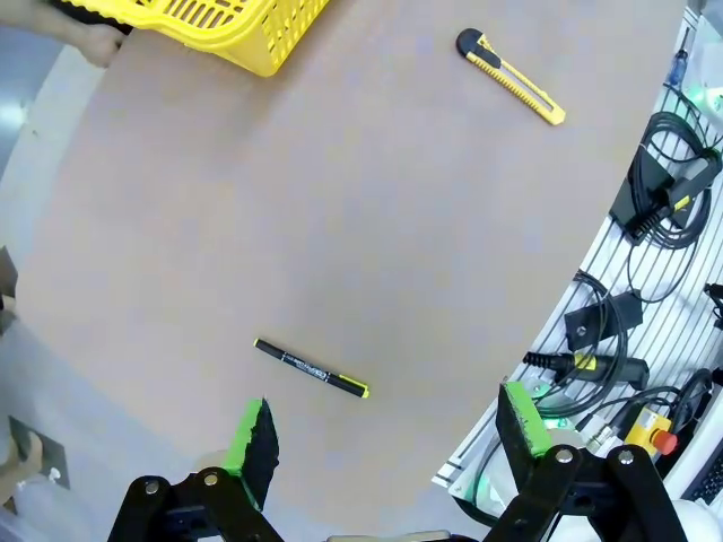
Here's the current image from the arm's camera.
Of point 555,97 and point 594,335, the one sitting further away is point 594,335.
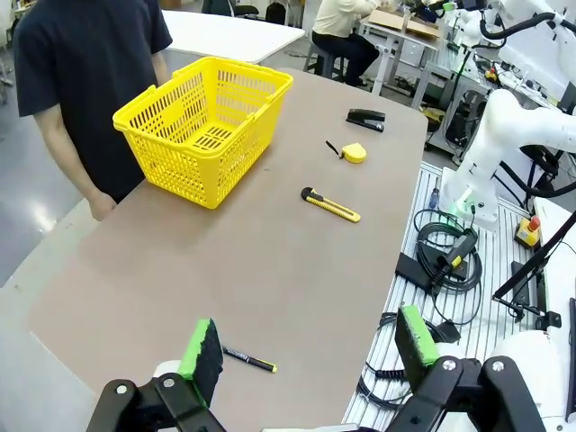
Of point 78,234 and point 304,275, the one sitting further away is point 78,234.
